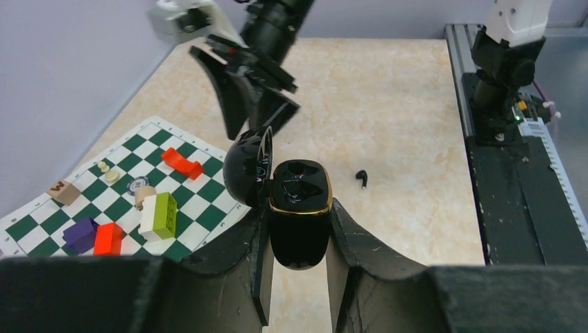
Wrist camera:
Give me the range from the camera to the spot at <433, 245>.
40.5 centimeters.

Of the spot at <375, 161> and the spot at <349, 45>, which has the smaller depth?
The spot at <375, 161>.

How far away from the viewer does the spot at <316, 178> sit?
12.2 centimeters.

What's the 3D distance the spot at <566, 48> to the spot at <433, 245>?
58.6 centimeters.

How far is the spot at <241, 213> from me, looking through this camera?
46.6 centimeters.

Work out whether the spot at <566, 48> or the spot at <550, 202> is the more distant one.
The spot at <566, 48>.

